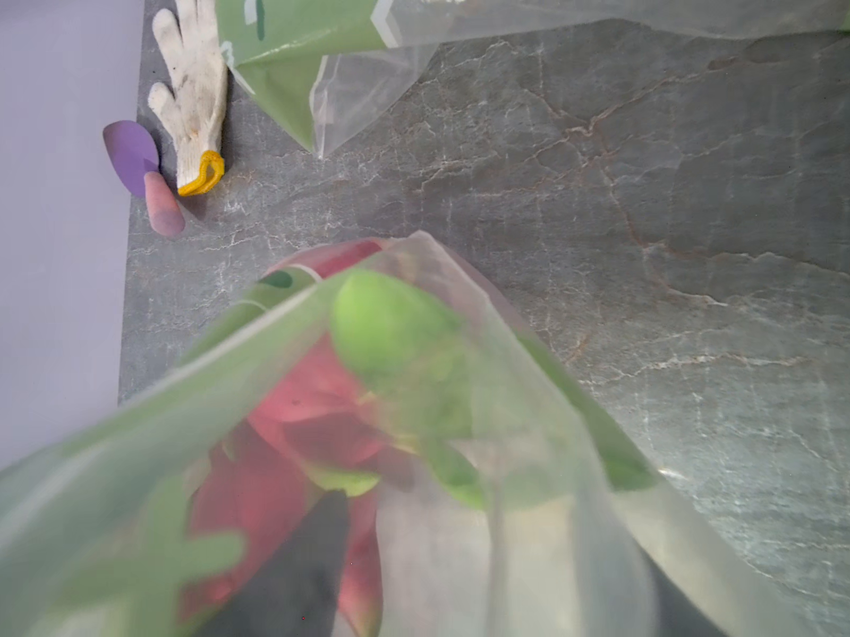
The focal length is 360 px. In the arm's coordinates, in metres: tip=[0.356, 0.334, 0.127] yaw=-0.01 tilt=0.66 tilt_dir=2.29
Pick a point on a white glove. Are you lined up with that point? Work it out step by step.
White glove: pixel (189, 115)
Where the gripper would land if it went straight down: (553, 410)
Offset right in the picture ≈ -0.346 m
Offset up in the picture ≈ 0.226 m
Picture right, in the arm's axes = (cos(yaw), sin(yaw)) = (cos(-0.01), sin(-0.01)) = (1.000, -0.010)
Picture up, in the arm's axes = (-sin(yaw), cos(yaw)) = (0.010, 1.000)
Move = offset right × picture right + offset up × picture up = -0.346 × (1.000, -0.010) + 0.226 × (0.010, 1.000) = (-0.344, 0.229) m
Goal = tip + move = (0.356, 0.334) + (-0.344, 0.229) = (0.012, 0.563) m
Length of the move = √((-0.344)² + 0.229²) = 0.413 m
Lined up (within 0.02 m)? 0.413 ≥ 0.02, so no
